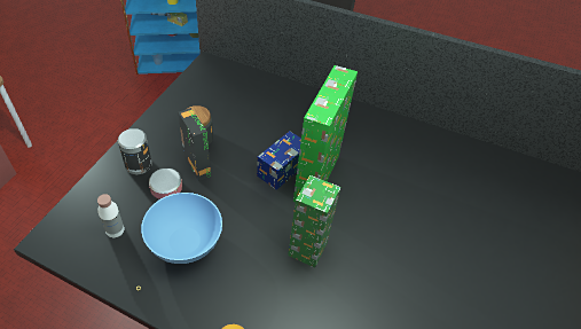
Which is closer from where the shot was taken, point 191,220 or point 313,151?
point 313,151

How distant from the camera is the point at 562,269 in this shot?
3.888 feet

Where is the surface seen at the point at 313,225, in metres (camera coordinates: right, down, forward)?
(0.046, 0.127, 1.015)

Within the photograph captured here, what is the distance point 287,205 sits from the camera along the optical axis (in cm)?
124.2

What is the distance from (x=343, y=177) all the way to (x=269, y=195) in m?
0.208

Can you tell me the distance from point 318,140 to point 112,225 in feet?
1.700

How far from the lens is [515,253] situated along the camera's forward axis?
1.203 meters

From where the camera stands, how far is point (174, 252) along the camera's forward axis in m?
1.119

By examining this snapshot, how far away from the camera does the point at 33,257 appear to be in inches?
42.59

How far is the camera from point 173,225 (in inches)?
45.88

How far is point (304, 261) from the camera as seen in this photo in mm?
1133

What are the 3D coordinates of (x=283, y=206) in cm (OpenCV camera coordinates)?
(-2.0, 10.9, 123.9)

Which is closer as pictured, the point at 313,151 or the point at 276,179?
the point at 313,151

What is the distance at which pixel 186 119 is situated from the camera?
3.860 feet

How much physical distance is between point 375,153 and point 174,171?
0.560m

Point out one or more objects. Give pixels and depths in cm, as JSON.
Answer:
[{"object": "bowl", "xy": [181, 227], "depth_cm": 116.7}, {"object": "box", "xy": [195, 143], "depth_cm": 116.4}, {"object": "can", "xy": [165, 182], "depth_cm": 121.6}]

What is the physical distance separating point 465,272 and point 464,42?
1.858ft
